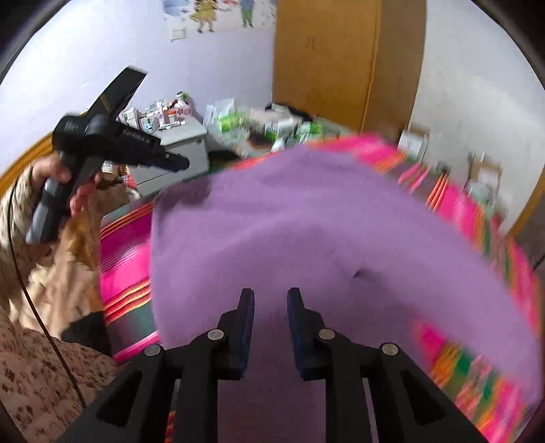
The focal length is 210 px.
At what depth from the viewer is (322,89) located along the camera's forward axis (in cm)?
89.5

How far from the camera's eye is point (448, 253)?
221 mm

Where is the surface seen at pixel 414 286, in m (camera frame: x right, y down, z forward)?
(0.160, 0.053, 0.186)

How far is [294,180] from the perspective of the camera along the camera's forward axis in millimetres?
300

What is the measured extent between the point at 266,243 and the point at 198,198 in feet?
0.413

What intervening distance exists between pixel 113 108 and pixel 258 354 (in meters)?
0.246

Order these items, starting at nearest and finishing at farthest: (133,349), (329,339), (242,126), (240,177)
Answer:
(329,339)
(133,349)
(240,177)
(242,126)

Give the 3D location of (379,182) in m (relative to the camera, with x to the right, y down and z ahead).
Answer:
(0.184, -0.095, 0.308)

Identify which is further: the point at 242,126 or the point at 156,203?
the point at 242,126

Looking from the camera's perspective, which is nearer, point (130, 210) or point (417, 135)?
point (130, 210)

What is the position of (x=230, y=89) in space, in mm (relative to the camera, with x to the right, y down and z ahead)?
(-263, -1011, 1130)

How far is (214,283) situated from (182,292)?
0.109 ft

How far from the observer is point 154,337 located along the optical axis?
0.158 metres

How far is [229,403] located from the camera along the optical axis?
0.398 ft

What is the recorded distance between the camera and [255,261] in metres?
0.203

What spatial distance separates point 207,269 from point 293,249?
88mm

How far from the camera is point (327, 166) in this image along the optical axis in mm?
323

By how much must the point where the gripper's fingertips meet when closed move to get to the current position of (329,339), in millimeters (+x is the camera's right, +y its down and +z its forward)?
(21, 1, -60)

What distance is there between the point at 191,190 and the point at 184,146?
0.709 m

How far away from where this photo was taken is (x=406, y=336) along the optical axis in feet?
0.505

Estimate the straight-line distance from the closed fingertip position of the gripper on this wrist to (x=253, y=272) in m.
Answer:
0.069

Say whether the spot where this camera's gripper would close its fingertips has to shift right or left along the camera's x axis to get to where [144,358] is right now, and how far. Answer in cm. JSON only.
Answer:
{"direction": "left", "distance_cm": 4.6}

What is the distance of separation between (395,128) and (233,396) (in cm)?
141.0

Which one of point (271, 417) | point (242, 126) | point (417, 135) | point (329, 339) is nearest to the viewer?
point (329, 339)

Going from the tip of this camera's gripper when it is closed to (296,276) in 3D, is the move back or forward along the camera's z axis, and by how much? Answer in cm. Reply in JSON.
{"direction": "forward", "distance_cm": 6.5}

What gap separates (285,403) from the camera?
123 millimetres

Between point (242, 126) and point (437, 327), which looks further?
point (242, 126)
